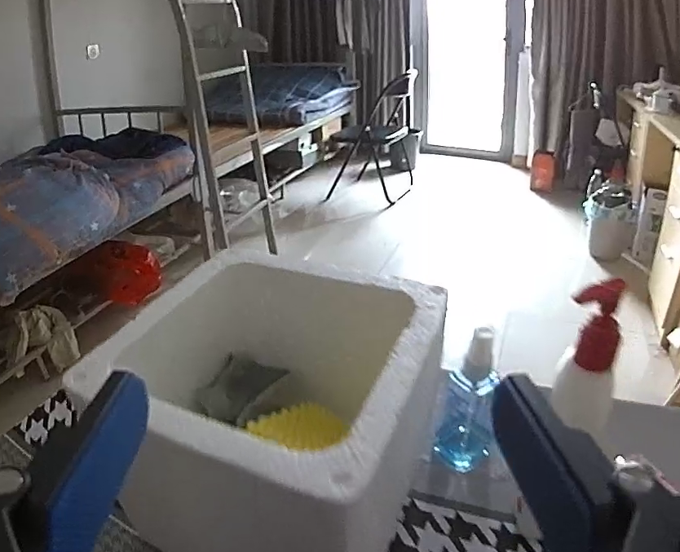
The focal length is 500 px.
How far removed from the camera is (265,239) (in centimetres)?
247.2

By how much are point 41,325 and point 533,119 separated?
10.621 ft

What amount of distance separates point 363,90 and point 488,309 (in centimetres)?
222.7

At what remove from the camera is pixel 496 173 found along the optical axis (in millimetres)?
3402

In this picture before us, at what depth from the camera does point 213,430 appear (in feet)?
0.702

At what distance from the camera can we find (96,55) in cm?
240.0

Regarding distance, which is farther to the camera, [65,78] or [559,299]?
[65,78]

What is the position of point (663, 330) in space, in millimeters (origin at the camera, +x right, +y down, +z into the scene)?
(1238, 227, 1622)

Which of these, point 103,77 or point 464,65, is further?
point 464,65

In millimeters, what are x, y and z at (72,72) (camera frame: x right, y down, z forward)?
(-1451, -1087, 2271)

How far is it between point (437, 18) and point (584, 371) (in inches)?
146.19

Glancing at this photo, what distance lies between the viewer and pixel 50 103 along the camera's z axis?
2.184 m

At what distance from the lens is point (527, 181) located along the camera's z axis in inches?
128.89

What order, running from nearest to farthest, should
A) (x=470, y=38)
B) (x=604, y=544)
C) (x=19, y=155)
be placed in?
(x=604, y=544)
(x=19, y=155)
(x=470, y=38)

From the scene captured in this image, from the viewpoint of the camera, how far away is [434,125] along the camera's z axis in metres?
3.748

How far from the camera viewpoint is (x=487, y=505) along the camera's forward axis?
0.346 metres

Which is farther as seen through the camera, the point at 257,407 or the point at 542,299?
the point at 542,299

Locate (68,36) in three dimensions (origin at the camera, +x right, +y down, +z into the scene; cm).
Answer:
(-145.7, -127.1, 217.1)

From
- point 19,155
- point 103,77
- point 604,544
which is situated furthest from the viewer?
point 103,77

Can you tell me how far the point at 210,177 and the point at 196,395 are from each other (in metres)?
1.585

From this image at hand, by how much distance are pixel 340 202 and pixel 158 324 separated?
8.902 ft

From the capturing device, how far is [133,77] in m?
2.718

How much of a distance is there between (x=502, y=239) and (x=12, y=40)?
270.5cm
